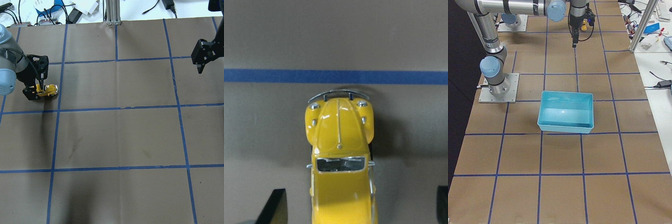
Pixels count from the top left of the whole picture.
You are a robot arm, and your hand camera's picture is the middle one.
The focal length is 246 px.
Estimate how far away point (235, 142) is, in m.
0.193
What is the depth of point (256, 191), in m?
0.197
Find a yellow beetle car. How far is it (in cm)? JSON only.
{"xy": [342, 174], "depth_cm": 15.6}
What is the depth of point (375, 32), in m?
0.183
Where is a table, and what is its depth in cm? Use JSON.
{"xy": [233, 137], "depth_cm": 19.3}
